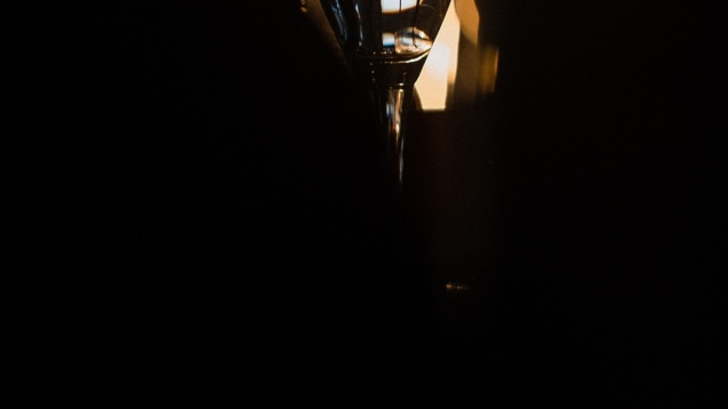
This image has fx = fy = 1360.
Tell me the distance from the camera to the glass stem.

44.2 cm

